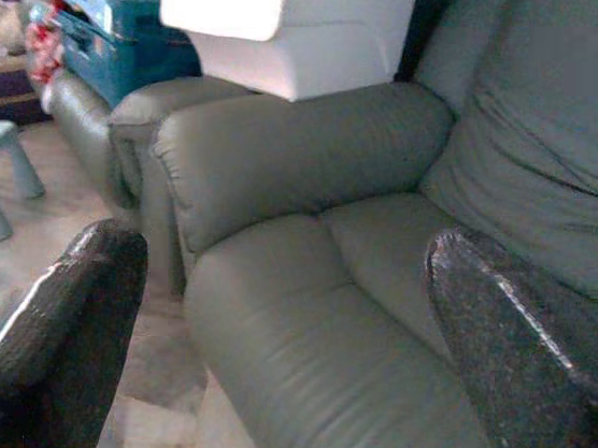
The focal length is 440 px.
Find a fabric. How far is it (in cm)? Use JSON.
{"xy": [333, 388], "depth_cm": 45.9}
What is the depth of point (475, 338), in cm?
7.9
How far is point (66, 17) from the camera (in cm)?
111.1
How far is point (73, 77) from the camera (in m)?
1.22
